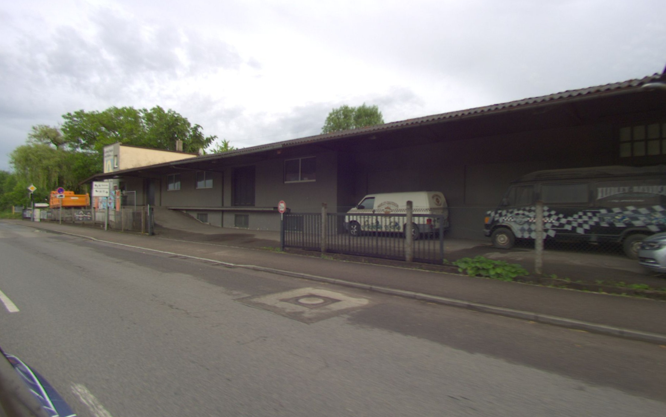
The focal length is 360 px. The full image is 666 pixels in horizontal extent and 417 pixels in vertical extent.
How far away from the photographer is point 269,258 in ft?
39.2

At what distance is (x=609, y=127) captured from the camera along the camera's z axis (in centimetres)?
1188

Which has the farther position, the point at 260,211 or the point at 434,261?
the point at 260,211

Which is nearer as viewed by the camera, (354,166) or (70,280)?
(70,280)

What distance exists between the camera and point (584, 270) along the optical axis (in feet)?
26.5

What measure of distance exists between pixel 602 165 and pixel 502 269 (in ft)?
16.4

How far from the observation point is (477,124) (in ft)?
48.1

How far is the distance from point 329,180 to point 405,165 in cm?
373

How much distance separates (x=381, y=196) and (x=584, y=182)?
7.20 metres

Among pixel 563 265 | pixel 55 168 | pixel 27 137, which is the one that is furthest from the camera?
pixel 27 137

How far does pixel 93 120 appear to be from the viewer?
45788 millimetres

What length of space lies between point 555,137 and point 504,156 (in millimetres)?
1759

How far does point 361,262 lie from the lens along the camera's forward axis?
10352 mm

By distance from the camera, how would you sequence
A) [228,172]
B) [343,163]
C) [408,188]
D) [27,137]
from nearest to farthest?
[408,188], [343,163], [228,172], [27,137]

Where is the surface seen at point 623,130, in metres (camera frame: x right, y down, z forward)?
(9.23, -2.41, 11.66)

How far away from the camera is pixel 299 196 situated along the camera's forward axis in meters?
19.5

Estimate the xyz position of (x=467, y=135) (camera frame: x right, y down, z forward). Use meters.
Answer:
(5.49, -2.89, 14.93)

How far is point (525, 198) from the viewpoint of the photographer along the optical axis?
11.2m

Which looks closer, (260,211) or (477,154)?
(477,154)

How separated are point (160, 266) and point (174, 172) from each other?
16.4 metres

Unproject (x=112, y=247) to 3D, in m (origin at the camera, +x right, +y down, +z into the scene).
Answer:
(-10.54, 1.81, 17.31)

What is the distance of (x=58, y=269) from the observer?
31.7 feet

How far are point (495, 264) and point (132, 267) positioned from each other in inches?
380
